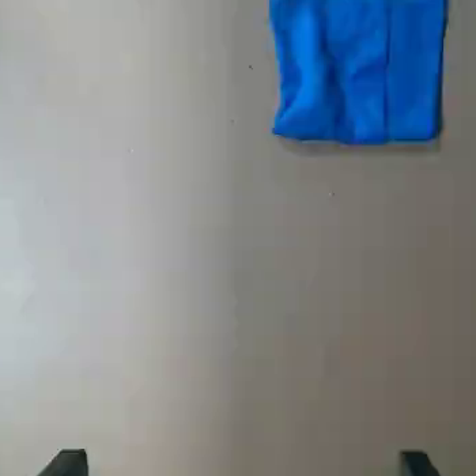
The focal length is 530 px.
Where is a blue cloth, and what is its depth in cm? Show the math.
Location: (361, 51)
Endpoints: (276, 48), (442, 44)
Size in the image = √((442 - 276)² + (48 - 44)²) = 166 px
Physical size ≈ 16.7 cm
Distance from the camera = focal length · physical size / size in the image = 530 · 16.7 / 166 = 53.3 cm
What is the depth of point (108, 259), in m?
0.59
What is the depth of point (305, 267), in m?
0.59
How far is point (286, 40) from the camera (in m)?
0.52
